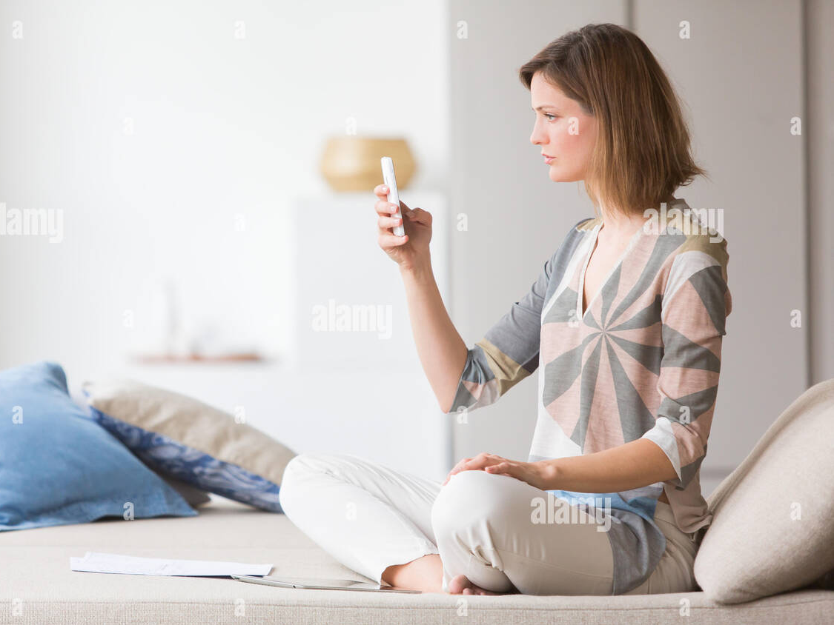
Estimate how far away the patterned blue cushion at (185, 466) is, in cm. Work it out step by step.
Edges: (98, 423), (279, 496)
True size ≈ 35.3 cm
Size in pixels = √((279 − 98)² + (496 − 423)²) = 195 px
Focal length ≈ 2400 px
Depth = focal length × true size ÷ size in pixels = 2400 × 35.3 ÷ 195 = 434.5 cm
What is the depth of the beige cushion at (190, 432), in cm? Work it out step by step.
Edges: (94, 384), (288, 463)
True size ≈ 38.0 cm
Size in pixels = √((288 − 94)² + (463 − 384)²) = 209 px
Depth = focal length × true size ÷ size in pixels = 2400 × 38.0 ÷ 209 = 436.4 cm
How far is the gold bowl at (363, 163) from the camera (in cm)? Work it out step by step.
Edges: (319, 163), (416, 163)
True size ≈ 26.9 cm
Size in pixels = 416 − 319 = 97 px
Depth = focal length × true size ÷ size in pixels = 2400 × 26.9 ÷ 97 = 665.6 cm
